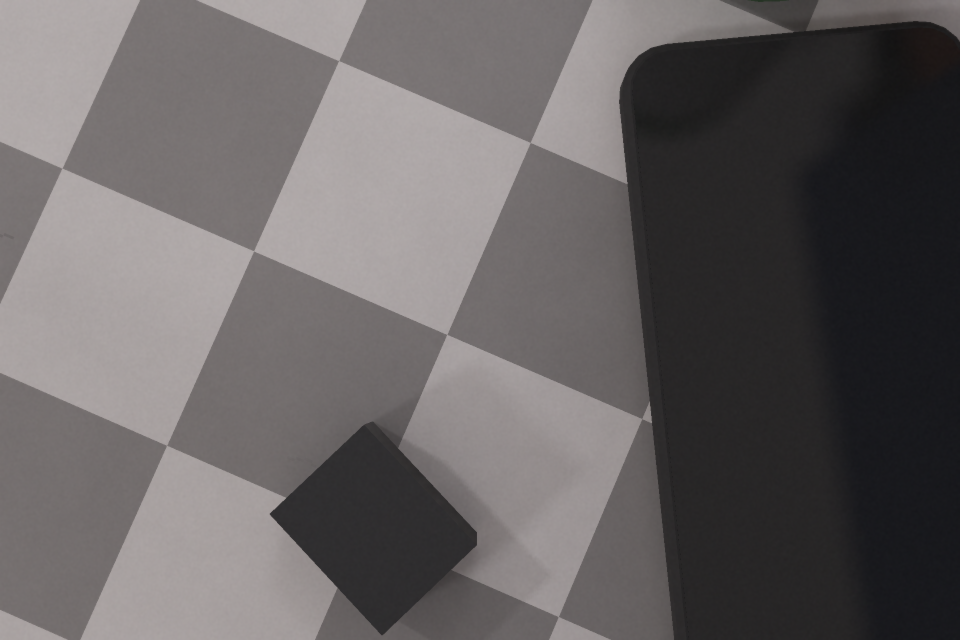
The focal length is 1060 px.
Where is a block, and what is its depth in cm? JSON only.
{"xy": [376, 527], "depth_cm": 20.9}
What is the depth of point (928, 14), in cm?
23.4
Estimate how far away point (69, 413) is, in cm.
22.8
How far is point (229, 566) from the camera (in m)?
0.227
